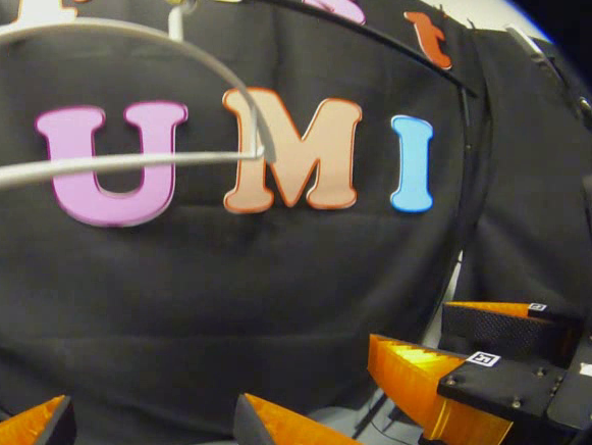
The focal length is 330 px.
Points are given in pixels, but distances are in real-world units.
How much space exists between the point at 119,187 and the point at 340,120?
0.51m

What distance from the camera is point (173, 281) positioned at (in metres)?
0.64

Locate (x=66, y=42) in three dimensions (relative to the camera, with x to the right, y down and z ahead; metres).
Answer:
(-0.396, -0.456, 0.458)

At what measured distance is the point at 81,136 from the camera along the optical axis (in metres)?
0.51

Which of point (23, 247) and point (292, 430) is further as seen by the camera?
point (23, 247)

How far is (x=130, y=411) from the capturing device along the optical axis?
0.66m

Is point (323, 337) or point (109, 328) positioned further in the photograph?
point (323, 337)

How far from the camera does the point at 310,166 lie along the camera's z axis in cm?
70.1

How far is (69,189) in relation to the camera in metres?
0.51

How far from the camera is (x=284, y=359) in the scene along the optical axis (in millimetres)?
757

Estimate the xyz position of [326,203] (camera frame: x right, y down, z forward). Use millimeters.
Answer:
(71, -48, 736)

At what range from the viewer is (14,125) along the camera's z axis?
439 mm

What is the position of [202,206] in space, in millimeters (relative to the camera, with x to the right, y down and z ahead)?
(-185, -37, 631)

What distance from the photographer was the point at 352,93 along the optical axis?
743 mm

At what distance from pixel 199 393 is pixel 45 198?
0.66 metres

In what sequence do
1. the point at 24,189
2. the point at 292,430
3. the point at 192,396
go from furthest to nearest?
the point at 192,396
the point at 24,189
the point at 292,430

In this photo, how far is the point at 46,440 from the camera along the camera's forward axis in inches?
2.40

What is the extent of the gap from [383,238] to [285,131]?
0.36 metres

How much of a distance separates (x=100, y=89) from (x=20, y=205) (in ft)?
1.03

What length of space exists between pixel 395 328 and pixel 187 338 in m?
0.56

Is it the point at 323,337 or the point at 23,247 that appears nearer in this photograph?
the point at 23,247

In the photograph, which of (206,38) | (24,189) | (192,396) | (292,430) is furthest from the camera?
(192,396)

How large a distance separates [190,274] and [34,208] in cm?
36.2
